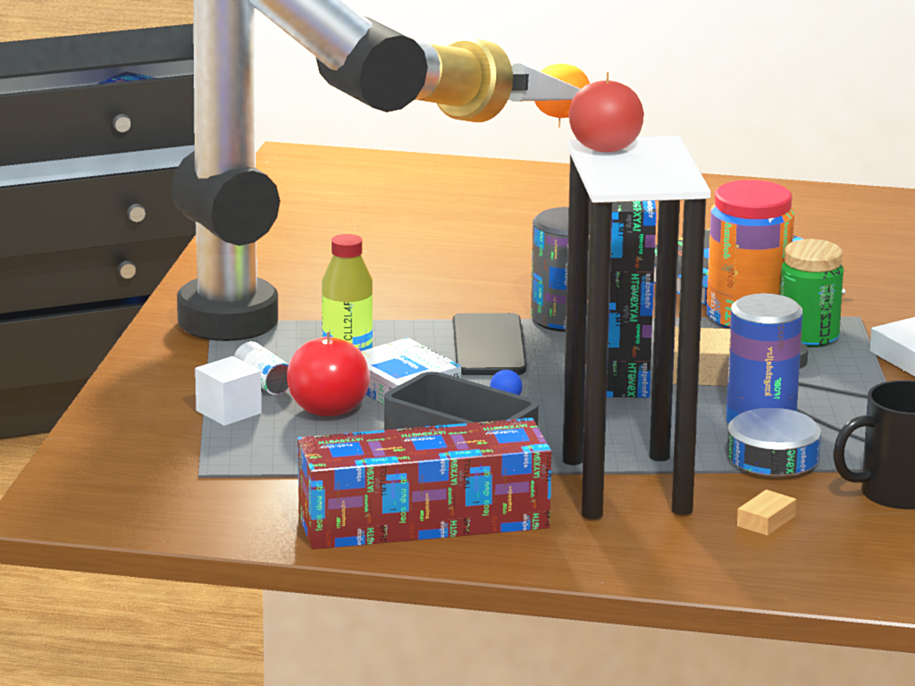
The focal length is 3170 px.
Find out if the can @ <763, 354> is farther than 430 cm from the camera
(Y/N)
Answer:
N.
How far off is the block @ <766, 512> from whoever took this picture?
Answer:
Roughly 279 cm.
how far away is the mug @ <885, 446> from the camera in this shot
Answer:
About 282 cm from the camera.
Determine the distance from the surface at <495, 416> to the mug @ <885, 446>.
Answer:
About 36 cm.
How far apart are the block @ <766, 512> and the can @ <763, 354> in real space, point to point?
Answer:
My estimate is 20 cm.
